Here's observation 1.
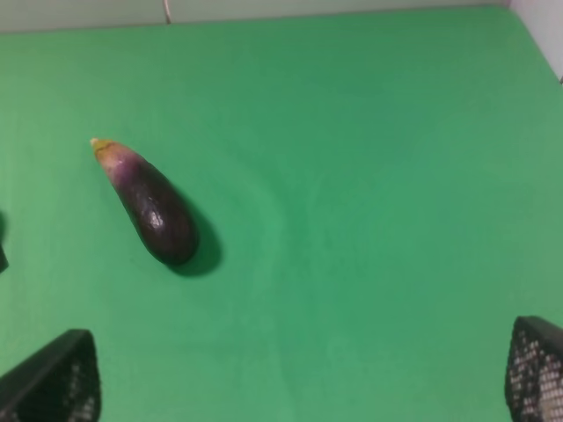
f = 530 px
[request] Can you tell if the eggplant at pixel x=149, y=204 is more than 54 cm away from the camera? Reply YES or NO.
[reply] NO
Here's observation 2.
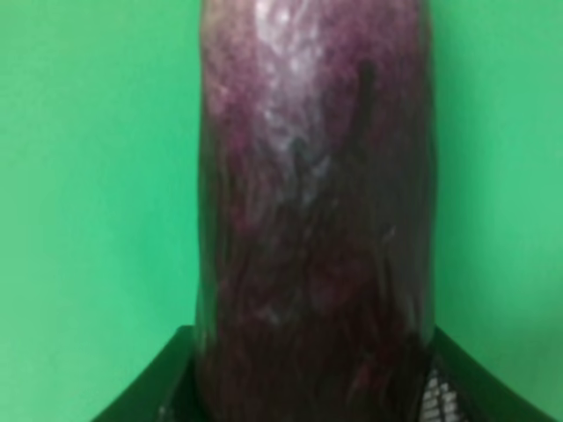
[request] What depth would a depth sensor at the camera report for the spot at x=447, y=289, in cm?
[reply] Estimated at 23.8 cm.
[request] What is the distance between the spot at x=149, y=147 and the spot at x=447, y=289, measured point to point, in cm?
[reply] That's roughly 14.2 cm.
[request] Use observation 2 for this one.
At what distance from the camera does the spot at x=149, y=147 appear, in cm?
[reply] It's 21.8 cm away.
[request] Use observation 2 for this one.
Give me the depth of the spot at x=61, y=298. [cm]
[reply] Estimated at 22.8 cm.
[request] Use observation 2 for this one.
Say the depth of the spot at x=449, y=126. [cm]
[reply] 22.3 cm.
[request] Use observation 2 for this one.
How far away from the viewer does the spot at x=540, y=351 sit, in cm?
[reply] About 25.2 cm from the camera.
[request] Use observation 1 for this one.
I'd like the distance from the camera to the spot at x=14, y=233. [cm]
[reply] 44.7 cm, roughly.
